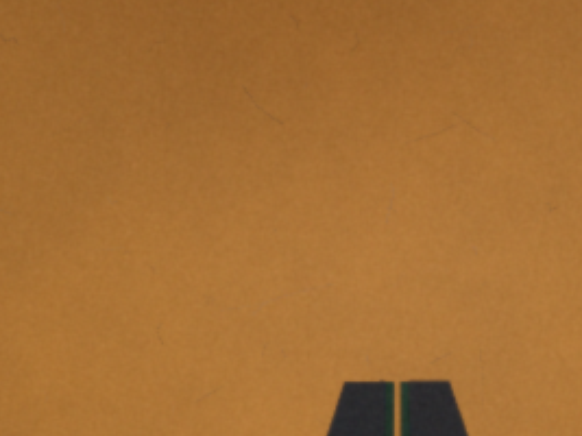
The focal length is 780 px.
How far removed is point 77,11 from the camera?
18.7cm

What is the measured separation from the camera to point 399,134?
0.189m

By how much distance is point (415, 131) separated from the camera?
18.8 cm

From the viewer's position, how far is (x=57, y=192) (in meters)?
0.200
